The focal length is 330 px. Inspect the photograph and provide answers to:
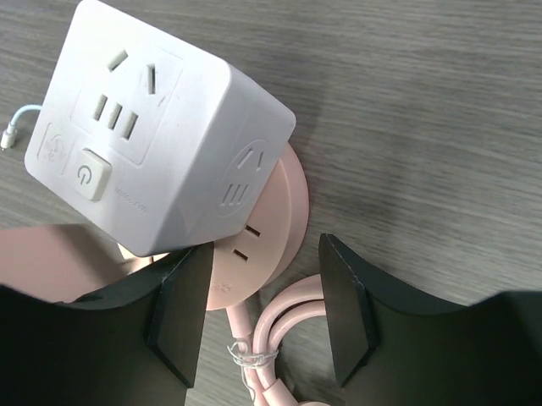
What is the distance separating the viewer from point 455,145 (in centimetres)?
14.1

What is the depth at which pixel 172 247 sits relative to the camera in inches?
3.88

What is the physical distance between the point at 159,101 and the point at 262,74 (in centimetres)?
9.5

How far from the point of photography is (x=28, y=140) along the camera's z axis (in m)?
0.23

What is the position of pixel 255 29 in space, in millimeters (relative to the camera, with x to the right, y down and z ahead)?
(-9, -89, 169)

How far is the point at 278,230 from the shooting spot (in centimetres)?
13.8

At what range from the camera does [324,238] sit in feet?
0.45

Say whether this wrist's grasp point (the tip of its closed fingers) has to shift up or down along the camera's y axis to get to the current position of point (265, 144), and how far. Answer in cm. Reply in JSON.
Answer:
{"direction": "up", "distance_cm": 3.8}

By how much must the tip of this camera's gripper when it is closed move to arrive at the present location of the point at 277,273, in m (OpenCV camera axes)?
(0.005, 0.015, 0.003)

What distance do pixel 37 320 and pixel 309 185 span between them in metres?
0.13

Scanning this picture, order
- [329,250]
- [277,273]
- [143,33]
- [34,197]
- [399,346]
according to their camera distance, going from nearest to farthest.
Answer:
[399,346] → [143,33] → [329,250] → [277,273] → [34,197]

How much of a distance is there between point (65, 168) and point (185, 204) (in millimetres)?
40

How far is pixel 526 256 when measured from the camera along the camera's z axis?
0.14 metres

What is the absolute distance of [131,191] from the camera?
0.297 ft

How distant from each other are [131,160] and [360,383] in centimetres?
8.3

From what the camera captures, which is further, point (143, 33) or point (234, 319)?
point (234, 319)

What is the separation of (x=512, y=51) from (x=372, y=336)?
13.1cm

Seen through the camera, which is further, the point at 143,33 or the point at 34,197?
the point at 34,197

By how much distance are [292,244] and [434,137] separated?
0.08 m

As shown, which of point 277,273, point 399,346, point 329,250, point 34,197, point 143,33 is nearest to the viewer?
point 399,346

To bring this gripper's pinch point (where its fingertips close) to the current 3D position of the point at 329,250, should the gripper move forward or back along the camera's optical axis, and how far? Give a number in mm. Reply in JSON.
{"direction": "back", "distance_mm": 22}

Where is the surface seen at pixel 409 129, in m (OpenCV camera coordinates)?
(0.061, -0.032, 0.147)

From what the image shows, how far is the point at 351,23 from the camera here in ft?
0.50

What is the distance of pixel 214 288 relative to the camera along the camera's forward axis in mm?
153

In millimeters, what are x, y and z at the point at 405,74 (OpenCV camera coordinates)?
(59, -57, 146)

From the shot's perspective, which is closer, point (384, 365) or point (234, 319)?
point (384, 365)

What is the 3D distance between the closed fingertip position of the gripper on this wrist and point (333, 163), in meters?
0.05
